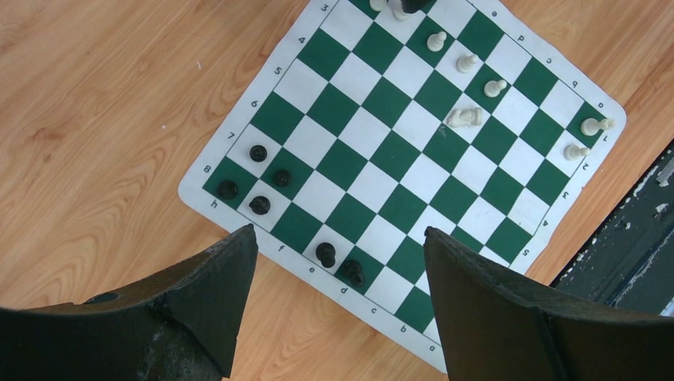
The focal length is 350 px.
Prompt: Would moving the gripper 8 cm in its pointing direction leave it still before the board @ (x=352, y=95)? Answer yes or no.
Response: Yes.

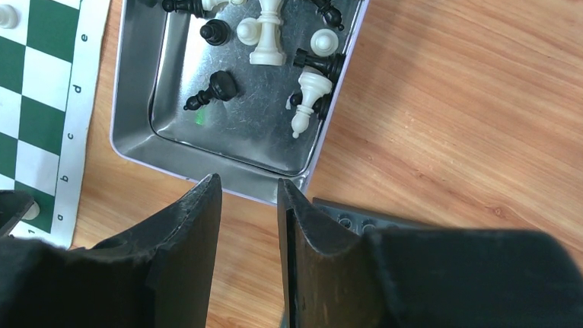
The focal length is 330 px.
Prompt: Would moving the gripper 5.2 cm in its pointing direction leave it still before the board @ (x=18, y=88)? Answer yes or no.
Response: Yes.

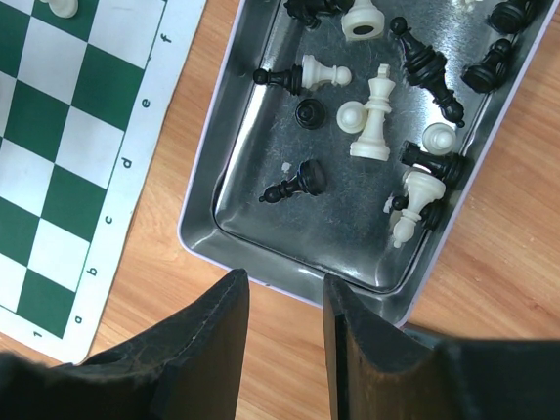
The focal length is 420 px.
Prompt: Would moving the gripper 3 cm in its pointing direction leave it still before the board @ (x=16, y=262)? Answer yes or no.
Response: Yes.

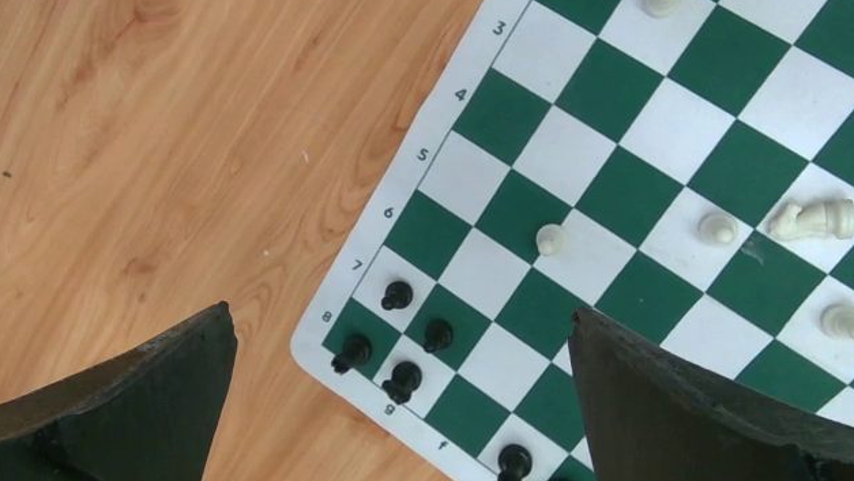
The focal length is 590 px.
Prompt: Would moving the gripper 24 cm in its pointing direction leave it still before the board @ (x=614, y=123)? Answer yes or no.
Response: No.

